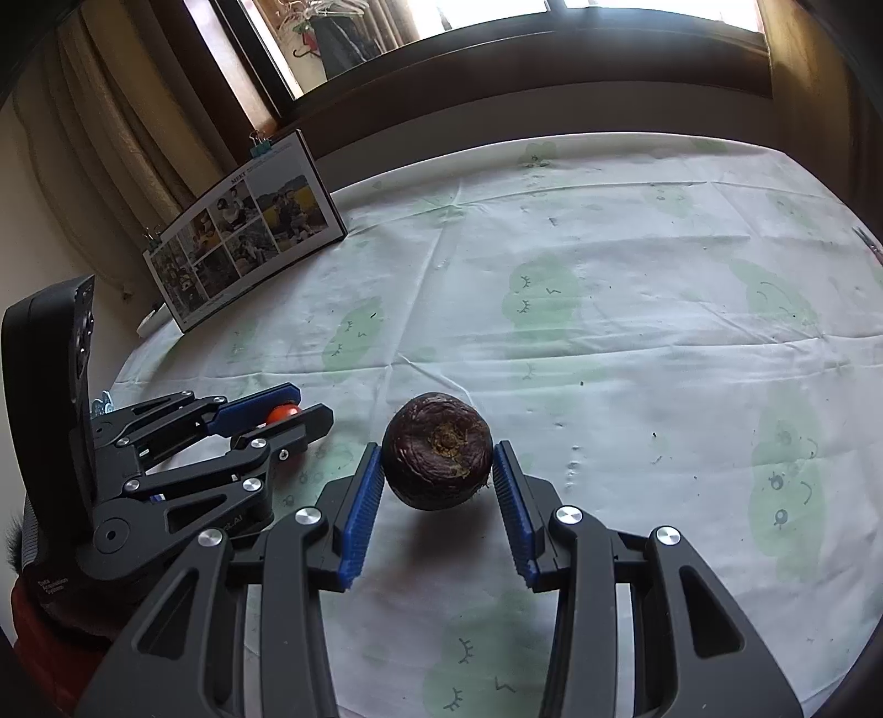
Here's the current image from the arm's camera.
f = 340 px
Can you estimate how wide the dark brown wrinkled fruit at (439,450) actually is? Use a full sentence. Width-wise, the dark brown wrinkled fruit at (439,450) comes in at 4.1 centimetres.
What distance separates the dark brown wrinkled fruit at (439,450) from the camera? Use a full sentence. In this image, the depth of the dark brown wrinkled fruit at (439,450) is roughly 11.1 centimetres.
